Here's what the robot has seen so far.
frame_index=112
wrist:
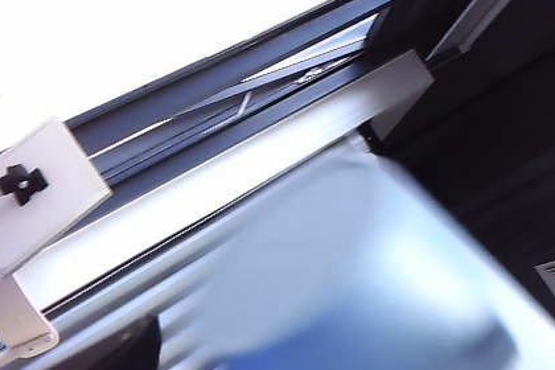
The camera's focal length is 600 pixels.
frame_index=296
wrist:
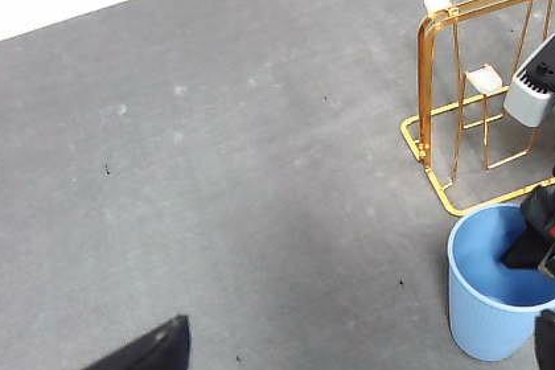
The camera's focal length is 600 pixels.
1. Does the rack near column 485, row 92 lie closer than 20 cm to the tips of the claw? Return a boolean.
false
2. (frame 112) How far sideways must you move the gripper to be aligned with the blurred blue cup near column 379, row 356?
Approximately 0.4 cm to the right.
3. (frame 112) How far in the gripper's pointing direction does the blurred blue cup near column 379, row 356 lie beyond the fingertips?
About 1.2 cm, forward only.
